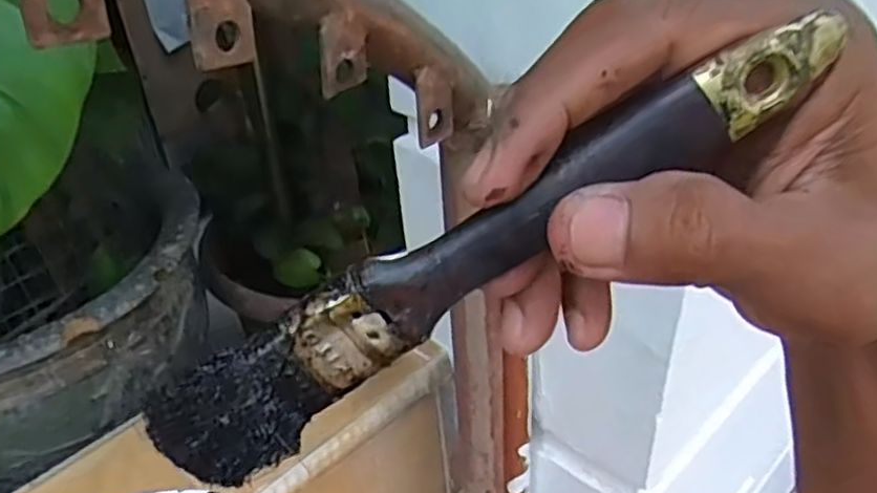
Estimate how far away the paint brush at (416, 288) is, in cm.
16.4
